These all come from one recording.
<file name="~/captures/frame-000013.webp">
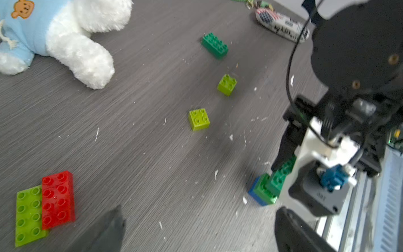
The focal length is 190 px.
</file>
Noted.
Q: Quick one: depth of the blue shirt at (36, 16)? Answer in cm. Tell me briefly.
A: Approximately 30.2 centimeters.
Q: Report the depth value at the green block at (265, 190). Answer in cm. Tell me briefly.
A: Depth: 29.8 centimeters.
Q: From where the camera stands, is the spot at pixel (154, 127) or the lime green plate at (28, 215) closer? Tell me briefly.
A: The lime green plate at (28, 215) is closest.
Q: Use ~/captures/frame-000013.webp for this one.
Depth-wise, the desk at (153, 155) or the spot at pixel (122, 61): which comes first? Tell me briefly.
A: Going with the desk at (153, 155).
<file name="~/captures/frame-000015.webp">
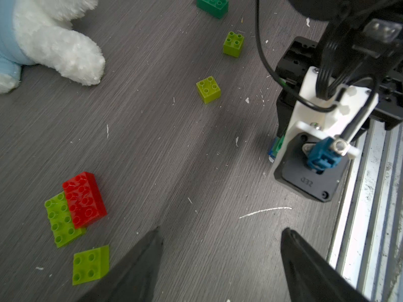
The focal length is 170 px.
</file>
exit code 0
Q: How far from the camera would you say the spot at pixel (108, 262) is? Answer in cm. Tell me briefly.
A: The spot at pixel (108, 262) sits about 23.8 centimeters away.
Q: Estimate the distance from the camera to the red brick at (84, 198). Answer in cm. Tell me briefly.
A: It's 24.4 centimeters away.
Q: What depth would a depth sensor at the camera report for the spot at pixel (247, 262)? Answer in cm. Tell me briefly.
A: Depth: 22.4 centimeters.
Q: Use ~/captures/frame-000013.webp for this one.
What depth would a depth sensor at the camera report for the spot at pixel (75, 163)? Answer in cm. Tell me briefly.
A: 29.6 centimeters.
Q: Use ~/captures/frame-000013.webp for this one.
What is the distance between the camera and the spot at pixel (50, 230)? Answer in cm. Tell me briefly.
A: Estimated at 25.7 centimeters.
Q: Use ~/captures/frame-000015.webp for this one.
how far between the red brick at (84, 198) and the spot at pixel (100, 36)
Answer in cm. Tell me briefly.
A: About 30.1 centimeters apart.
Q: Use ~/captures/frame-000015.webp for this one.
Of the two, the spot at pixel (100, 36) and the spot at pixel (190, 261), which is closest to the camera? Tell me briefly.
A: That would be the spot at pixel (190, 261).
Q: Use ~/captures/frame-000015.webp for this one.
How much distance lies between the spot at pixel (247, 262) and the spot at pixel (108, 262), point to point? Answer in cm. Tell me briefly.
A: approx 18.1 centimeters
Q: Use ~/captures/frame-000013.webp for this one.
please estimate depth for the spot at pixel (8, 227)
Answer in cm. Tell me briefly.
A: Around 24.8 centimeters.
